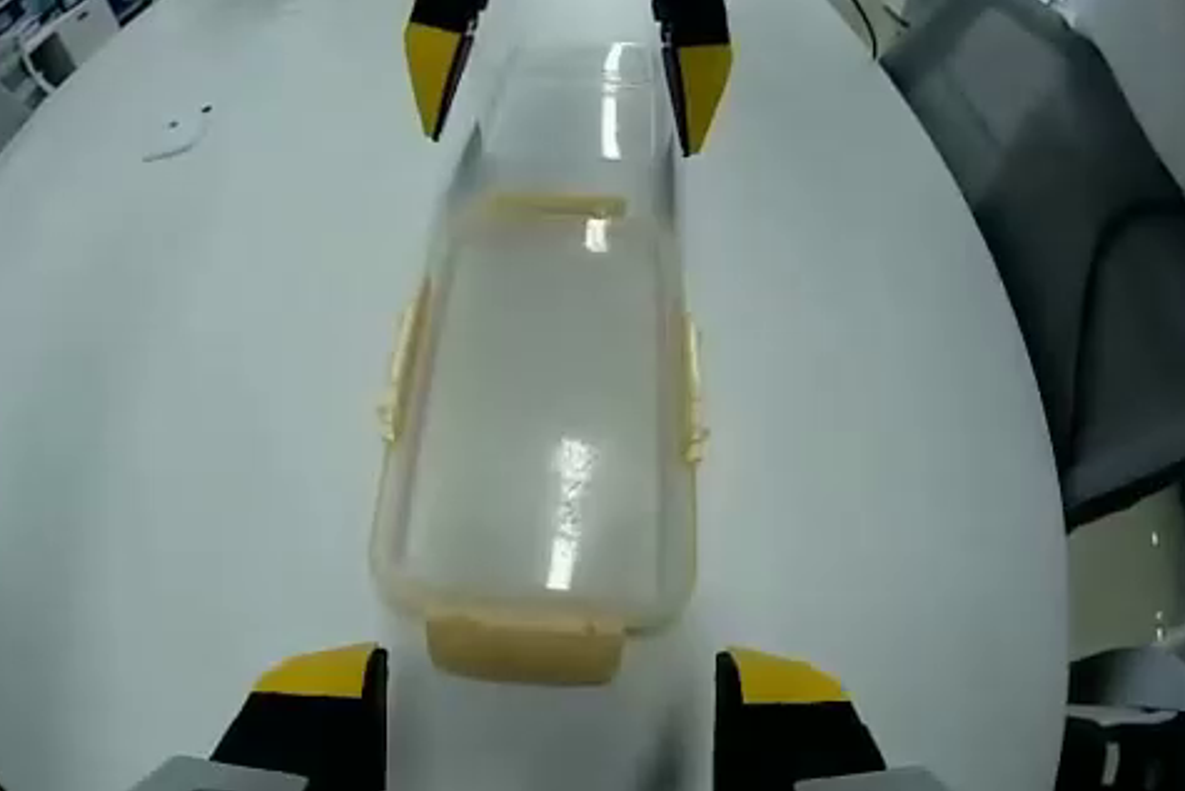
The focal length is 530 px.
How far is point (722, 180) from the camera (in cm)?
25.8
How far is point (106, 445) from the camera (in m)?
0.193
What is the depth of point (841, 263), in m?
0.235
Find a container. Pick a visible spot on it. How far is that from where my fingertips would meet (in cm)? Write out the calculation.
Where the fingertips would meet: at (545, 613), depth ≈ 12.4 cm
Container: at (542, 402), depth ≈ 20.2 cm
Ahead = object depth − fingertip depth = 20.2 − 12.4 = 7.8 cm
Right of the fingertips ≈ -0.2 cm
Down from the fingertips ≈ -5.3 cm
Total distance = √(ahead² + right² + down²) = √(7.8² + (-0.2)² + (-5.3)²) = 9.4 cm
